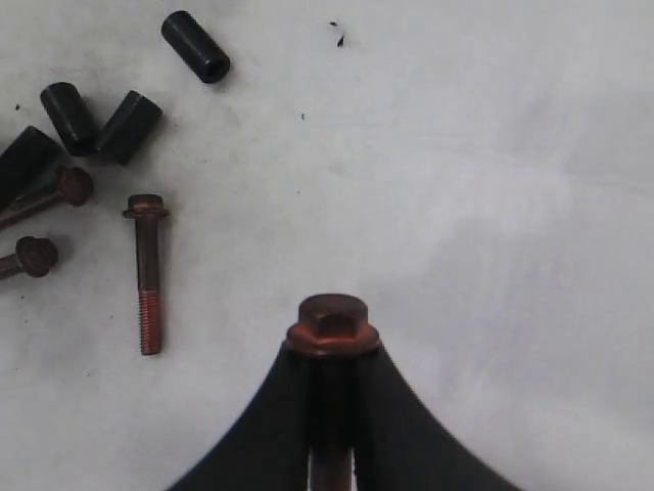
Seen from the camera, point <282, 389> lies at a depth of 9 cm.
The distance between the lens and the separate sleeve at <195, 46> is 24 cm.
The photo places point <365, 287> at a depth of 22 cm.
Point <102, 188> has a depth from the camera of 24 cm.
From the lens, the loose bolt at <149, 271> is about 23 cm away.
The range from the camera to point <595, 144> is 22 cm.
